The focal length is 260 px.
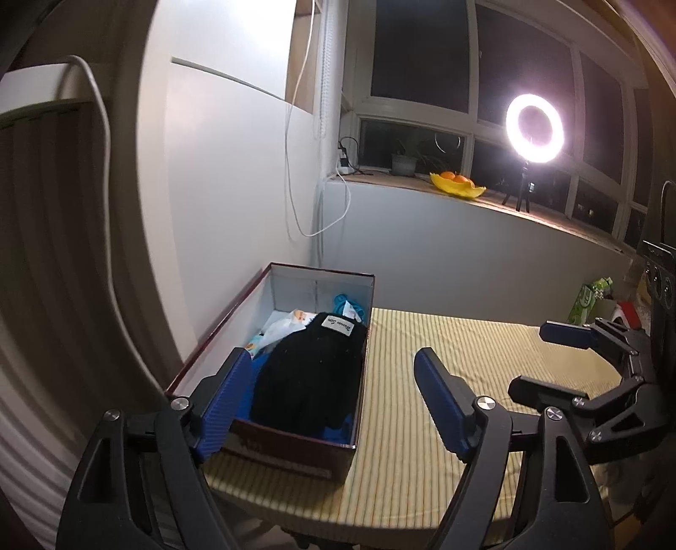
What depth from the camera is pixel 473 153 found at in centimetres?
123.4

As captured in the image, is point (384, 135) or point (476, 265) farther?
point (384, 135)

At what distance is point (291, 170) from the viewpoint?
51.1cm

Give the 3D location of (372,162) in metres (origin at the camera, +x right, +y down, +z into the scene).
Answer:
(0.234, -0.677, 1.391)

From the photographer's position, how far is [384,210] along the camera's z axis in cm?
77.2

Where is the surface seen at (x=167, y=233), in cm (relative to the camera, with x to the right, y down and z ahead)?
(-14.8, -4.2, 19.9)

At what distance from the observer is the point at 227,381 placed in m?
0.089

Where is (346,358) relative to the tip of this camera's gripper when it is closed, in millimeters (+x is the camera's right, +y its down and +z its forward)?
(18, 60, 176)

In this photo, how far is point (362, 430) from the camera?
0.929ft

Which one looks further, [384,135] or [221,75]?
[384,135]

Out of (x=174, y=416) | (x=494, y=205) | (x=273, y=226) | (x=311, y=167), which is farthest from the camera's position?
(x=494, y=205)

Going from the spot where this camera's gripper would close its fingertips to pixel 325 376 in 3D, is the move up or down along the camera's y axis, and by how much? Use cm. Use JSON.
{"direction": "down", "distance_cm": 7.1}

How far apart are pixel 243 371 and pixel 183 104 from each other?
0.236 m

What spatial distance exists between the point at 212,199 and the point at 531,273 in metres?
0.999

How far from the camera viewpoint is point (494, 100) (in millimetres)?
1038

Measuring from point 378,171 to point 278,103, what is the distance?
1.041 meters

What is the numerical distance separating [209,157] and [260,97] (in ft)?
0.502

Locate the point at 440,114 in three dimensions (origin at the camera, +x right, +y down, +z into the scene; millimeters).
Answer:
(616, -933, 1166)

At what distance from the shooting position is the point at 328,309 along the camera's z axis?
47.7 centimetres

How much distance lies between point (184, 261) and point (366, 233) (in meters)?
0.645

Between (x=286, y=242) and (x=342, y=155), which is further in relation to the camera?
(x=342, y=155)

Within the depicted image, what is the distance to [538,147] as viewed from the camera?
0.638 m

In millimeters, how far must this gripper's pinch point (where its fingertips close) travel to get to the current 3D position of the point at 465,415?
77

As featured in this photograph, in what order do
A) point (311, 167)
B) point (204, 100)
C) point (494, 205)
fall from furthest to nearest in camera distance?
1. point (494, 205)
2. point (311, 167)
3. point (204, 100)

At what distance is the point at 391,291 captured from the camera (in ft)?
2.910

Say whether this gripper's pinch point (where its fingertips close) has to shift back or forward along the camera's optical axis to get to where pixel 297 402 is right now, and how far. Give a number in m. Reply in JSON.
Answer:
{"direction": "forward", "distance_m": 0.113}

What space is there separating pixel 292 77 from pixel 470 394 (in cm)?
83.9
